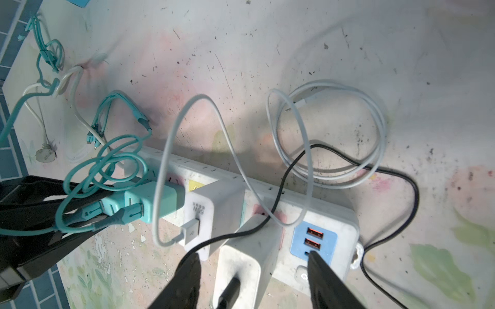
In the gripper's forward direction, the gap from the tips to the white power strip measures 0.10 metres.
The horizontal offset in the image from the tool tip to the white power strip is 0.07 metres left.
